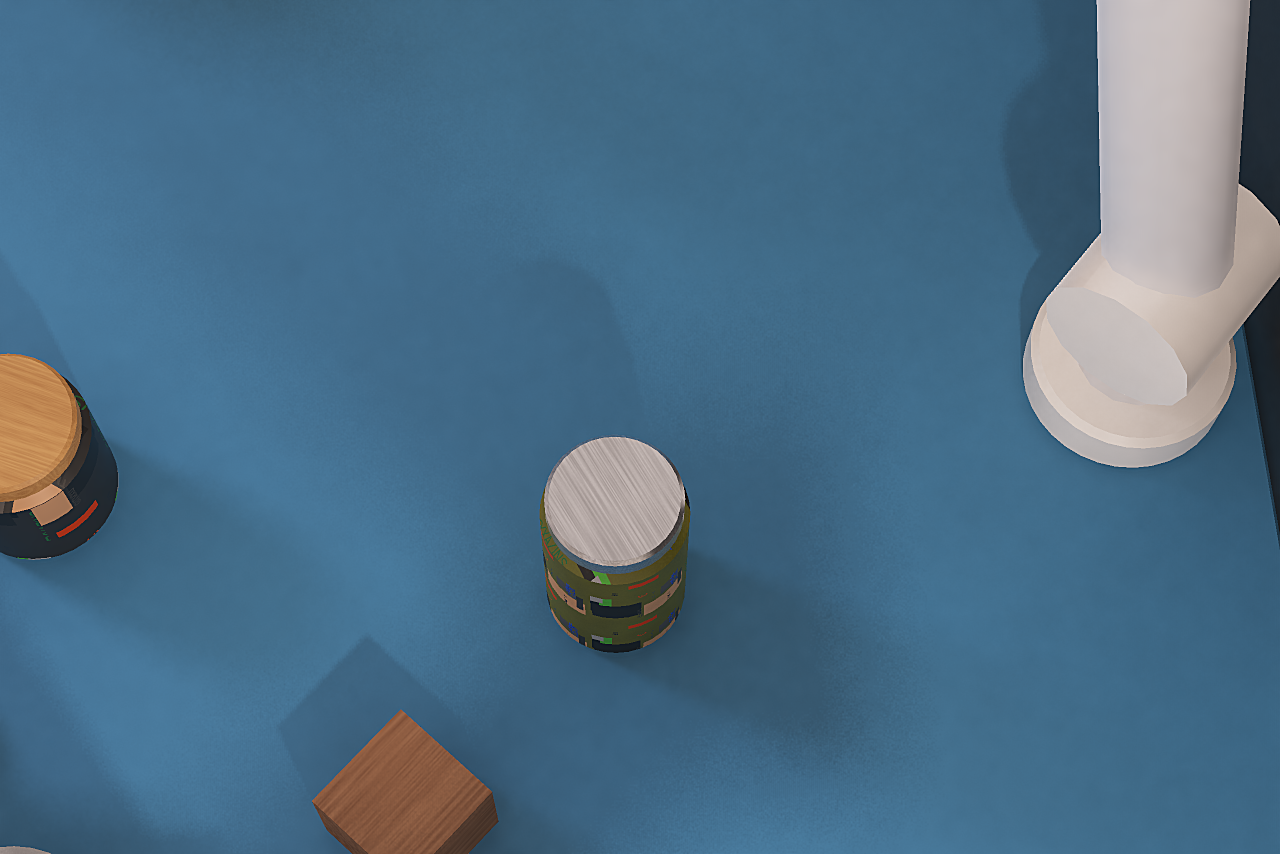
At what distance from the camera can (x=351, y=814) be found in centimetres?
111.3

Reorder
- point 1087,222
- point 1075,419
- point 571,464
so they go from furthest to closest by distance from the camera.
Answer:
point 1087,222 → point 1075,419 → point 571,464

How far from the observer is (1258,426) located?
125.8 cm

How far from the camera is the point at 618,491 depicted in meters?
1.099

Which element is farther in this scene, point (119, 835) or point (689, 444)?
point (689, 444)

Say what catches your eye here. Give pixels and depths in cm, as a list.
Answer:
- jar [615, 543]: 108.9 cm

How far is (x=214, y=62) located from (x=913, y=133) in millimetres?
400

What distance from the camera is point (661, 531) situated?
1.092 m

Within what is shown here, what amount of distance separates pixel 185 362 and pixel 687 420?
27.3cm

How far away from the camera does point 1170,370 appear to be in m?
1.131

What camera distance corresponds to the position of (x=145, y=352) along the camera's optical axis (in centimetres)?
127.2

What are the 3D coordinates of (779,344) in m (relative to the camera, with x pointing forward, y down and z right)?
(1.275, -0.045, 0.076)

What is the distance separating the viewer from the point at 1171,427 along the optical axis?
1.220 m

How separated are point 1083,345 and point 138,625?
0.502 metres

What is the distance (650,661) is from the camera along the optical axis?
3.956 ft

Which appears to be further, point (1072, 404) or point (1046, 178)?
point (1046, 178)

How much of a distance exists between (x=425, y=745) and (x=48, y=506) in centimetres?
22.5

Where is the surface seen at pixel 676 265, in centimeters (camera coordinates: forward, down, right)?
(129.4, -8.9, 2.0)
